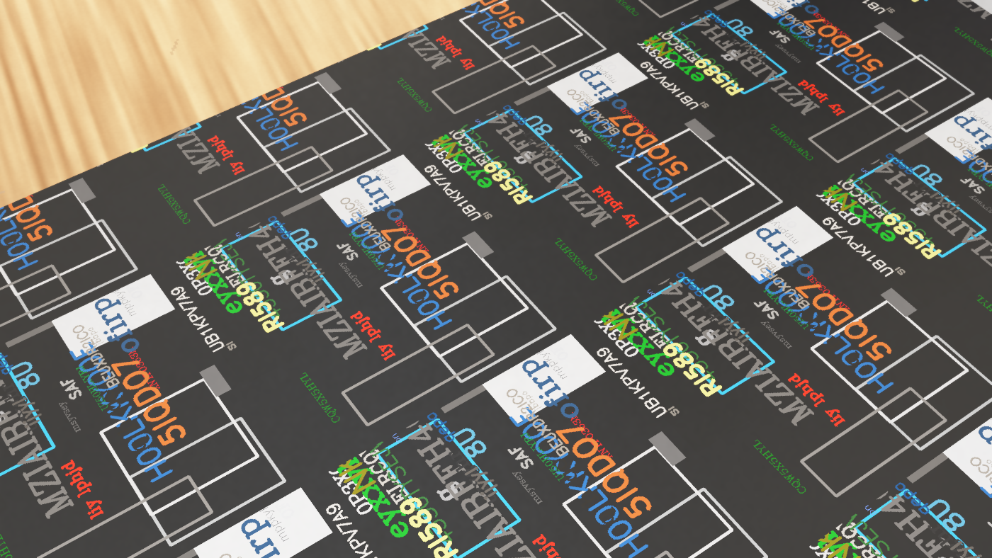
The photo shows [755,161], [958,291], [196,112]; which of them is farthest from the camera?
[196,112]

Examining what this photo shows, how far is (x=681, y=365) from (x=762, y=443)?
0.066 feet

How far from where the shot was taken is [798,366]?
23.0 cm

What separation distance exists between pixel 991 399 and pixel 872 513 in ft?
0.109

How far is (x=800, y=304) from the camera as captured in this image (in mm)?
239

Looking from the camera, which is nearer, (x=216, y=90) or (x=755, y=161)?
(x=755, y=161)

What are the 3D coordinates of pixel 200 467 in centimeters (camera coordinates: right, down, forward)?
(-4.8, 3.1, 21.5)

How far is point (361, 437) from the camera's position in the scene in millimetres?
219

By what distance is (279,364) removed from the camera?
229mm

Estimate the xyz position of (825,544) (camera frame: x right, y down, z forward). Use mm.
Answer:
(52, 42, 208)

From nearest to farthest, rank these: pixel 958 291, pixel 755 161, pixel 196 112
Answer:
pixel 958 291 < pixel 755 161 < pixel 196 112

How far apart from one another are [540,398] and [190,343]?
0.062 metres

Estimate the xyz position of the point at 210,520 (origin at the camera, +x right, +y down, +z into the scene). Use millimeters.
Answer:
(-45, 38, 209)

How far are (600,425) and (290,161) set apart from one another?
0.085m

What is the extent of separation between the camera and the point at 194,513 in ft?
0.687

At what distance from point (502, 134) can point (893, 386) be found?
0.299ft

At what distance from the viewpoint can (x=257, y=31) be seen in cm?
30.8

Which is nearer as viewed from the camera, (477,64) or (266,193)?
(266,193)

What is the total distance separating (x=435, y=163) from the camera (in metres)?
0.261

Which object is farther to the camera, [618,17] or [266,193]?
[618,17]

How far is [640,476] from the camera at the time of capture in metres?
0.215

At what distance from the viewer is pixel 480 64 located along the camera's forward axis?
28.0 centimetres
